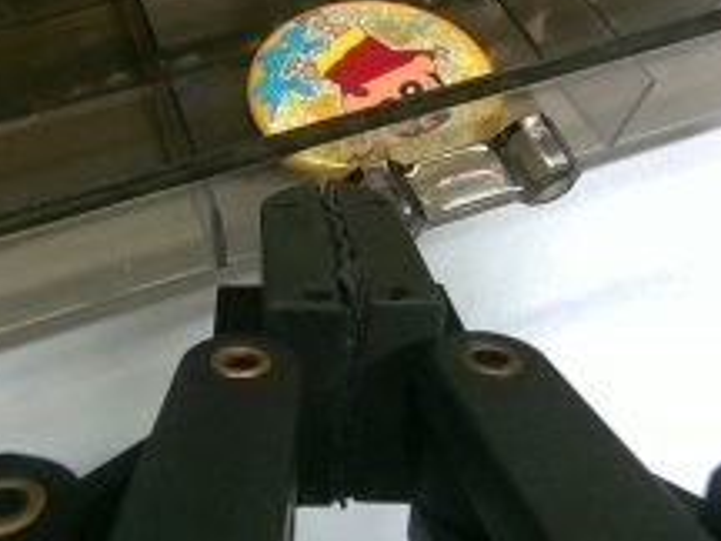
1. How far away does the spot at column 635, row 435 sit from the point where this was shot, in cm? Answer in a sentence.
The range from the camera to the spot at column 635, row 435 is 15.1 centimetres.
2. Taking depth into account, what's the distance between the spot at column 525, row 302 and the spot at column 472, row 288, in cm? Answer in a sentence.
Taking depth into account, the spot at column 525, row 302 and the spot at column 472, row 288 are 1.1 centimetres apart.
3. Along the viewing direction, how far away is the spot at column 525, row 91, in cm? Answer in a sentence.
Seen from the camera, the spot at column 525, row 91 lies at a depth of 9.9 centimetres.
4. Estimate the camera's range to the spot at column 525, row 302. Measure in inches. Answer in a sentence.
Looking through the camera, the spot at column 525, row 302 is about 6.3 inches away.
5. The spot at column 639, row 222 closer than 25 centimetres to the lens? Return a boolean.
True
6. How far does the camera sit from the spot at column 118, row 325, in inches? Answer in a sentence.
From where the picture was taken, the spot at column 118, row 325 is about 5.7 inches away.
